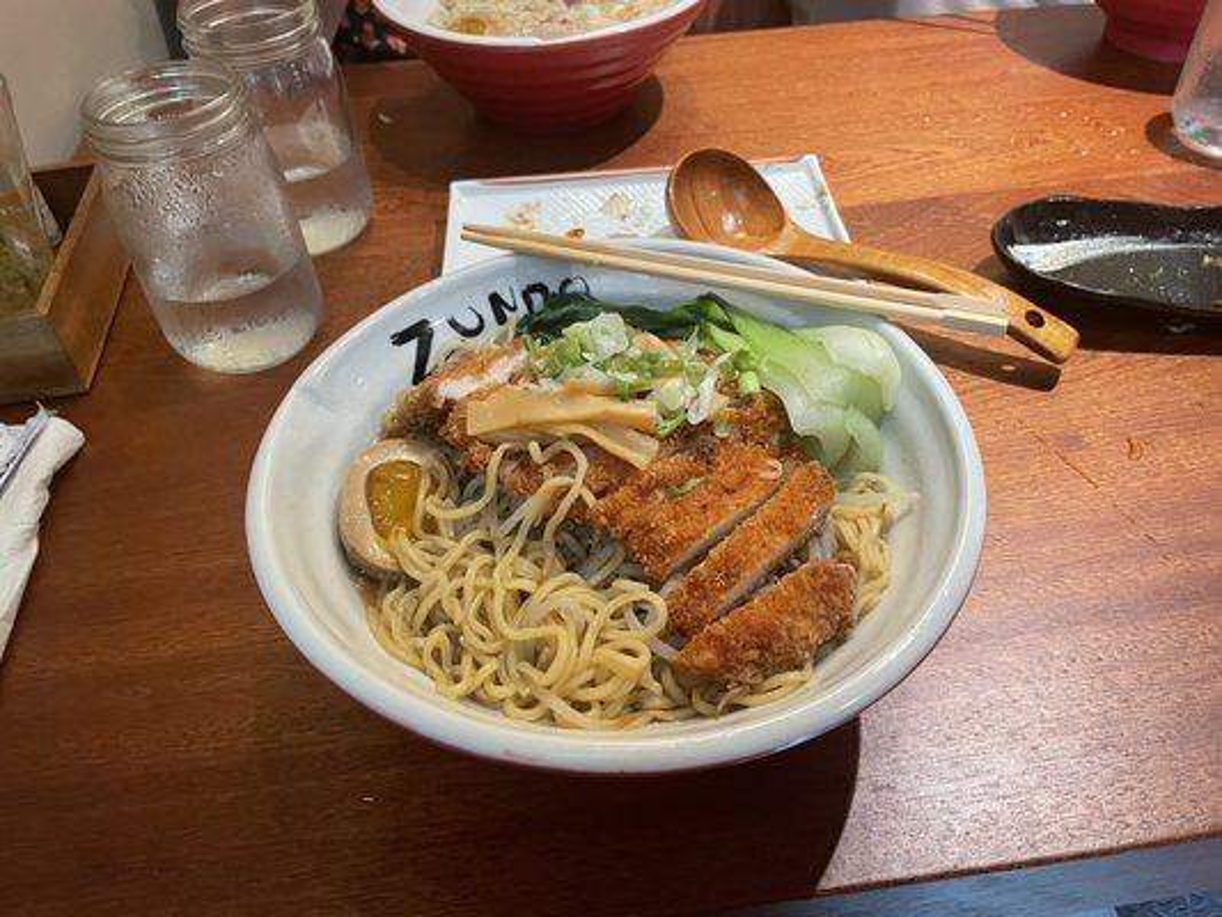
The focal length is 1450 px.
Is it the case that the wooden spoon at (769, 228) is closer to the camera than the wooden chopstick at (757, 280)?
no
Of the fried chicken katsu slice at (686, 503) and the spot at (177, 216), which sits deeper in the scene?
the spot at (177, 216)
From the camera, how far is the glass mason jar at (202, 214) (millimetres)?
561 mm
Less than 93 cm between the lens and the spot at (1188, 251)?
yes
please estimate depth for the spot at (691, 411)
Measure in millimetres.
449 mm
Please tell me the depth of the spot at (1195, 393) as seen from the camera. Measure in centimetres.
53.7 cm
